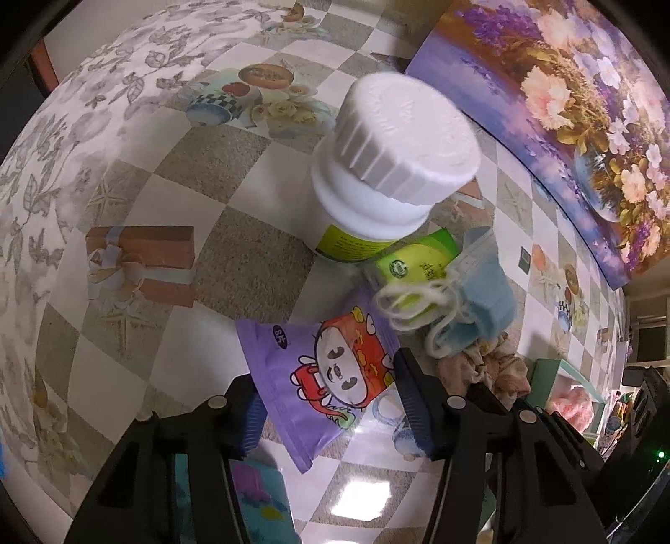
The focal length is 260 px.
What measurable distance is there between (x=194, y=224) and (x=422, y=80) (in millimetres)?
281

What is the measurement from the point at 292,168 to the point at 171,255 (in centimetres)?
9.8

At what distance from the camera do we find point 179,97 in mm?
148

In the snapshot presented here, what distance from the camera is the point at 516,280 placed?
20.1 centimetres

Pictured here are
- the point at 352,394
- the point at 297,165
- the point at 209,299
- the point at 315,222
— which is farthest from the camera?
the point at 297,165

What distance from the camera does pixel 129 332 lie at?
0.398ft

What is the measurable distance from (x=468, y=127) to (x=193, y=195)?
0.159 meters

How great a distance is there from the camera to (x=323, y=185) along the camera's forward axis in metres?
0.093

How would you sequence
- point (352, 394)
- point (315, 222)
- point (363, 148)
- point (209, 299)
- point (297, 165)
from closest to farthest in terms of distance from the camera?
point (363, 148)
point (352, 394)
point (315, 222)
point (209, 299)
point (297, 165)

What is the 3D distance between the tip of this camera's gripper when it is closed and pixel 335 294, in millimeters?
41

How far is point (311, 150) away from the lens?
0.168 metres

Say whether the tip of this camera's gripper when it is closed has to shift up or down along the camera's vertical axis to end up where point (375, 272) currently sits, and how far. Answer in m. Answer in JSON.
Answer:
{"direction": "up", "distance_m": 0.043}

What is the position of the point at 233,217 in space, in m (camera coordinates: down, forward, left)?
(-0.044, 0.148, 0.063)

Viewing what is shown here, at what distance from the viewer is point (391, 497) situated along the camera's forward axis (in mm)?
146

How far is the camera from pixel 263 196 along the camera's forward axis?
0.155 metres

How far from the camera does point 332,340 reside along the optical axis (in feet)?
0.312

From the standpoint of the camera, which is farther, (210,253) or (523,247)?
(523,247)

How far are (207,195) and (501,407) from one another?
23.7cm

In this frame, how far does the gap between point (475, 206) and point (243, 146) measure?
20.0 cm

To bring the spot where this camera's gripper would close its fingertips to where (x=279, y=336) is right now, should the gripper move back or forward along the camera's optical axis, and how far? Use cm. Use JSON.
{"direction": "back", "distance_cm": 3.9}

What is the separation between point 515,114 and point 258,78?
11.19 inches

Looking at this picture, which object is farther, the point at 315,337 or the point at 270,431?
the point at 270,431

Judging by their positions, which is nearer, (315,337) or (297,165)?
(315,337)

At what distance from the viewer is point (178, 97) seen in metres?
0.147

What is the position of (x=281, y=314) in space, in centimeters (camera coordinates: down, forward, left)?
(1.6, 14.7, 3.1)

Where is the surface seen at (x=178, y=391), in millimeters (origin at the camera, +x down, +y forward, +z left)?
(62, 125, 94)

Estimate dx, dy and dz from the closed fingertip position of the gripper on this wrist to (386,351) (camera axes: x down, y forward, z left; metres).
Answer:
(-0.007, -0.022, -0.023)
